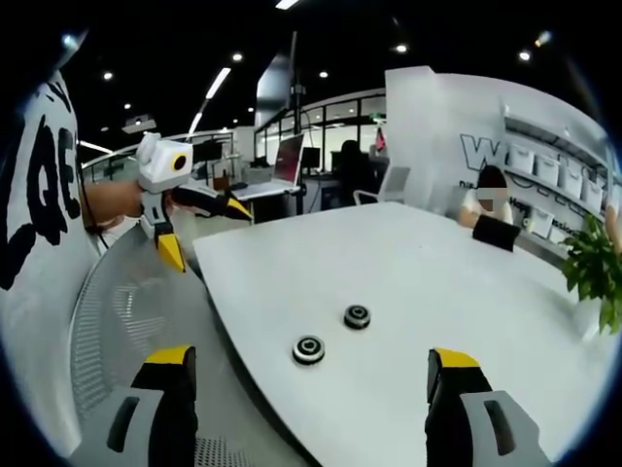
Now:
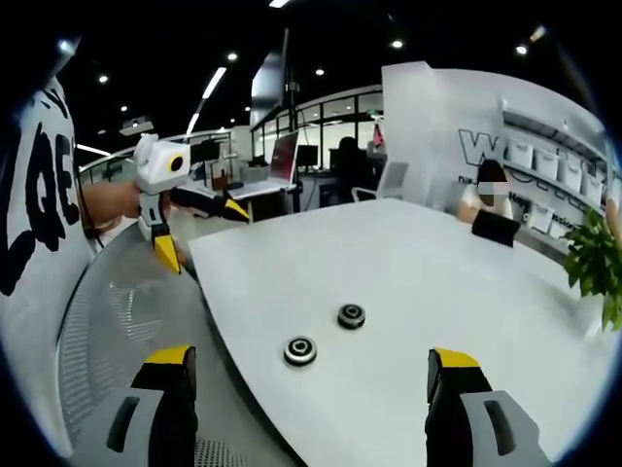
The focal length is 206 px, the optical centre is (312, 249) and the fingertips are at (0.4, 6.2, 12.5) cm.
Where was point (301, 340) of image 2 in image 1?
[310, 339]
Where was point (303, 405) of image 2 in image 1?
[312, 402]
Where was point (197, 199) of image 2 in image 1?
[199, 199]
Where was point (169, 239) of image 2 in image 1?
[173, 238]
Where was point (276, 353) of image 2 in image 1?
[285, 352]
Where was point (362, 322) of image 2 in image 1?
[368, 323]
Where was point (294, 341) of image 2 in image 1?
[303, 340]
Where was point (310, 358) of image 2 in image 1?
[318, 358]
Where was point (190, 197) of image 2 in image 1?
[192, 196]
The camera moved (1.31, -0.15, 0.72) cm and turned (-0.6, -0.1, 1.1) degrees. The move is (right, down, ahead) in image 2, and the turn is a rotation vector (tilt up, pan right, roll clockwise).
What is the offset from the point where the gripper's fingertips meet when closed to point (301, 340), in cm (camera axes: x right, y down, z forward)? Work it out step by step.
Same point in image 1: (310, 339)
Lens distortion: small
Corrected for the turn = (310, 339) rotated by (0.6, 0.1, -1.1) degrees = (312, 336)
Parallax in x = 312 - 301 = 11 px
Pixels from centre = 312 - 312 = 0 px
Depth = (focal length * move right - pixels from centre * move ahead) / parallax = (206 * 1.31 - 0 * 0.72) / 11 = (269.86 - 0) / 11 = 269.86 / 11 = 24.5 cm
Right of the camera ≈ -1.4 cm
Down from the camera ≈ 11.6 cm
Offset = (right, down, depth) - fingertips = (-1.4, 11.6, 24.5) - (0.4, 6.2, 12.5) = (-1.8, 5.4, 12.0) cm
If I closed now, would that point be between the fingertips? no
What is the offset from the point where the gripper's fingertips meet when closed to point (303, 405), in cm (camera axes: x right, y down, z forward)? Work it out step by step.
Same point in image 1: (312, 402)
Lens distortion: too large to triangulate
Depth ≈ 18.5 cm
Right of the camera ≈ -1.0 cm
Down from the camera ≈ 17.7 cm
Offset = (right, down, depth) - fingertips = (-1.0, 17.7, 18.5) - (0.4, 6.2, 12.5) = (-1.4, 11.5, 6.0) cm
If I closed now, would that point be between the fingertips? no
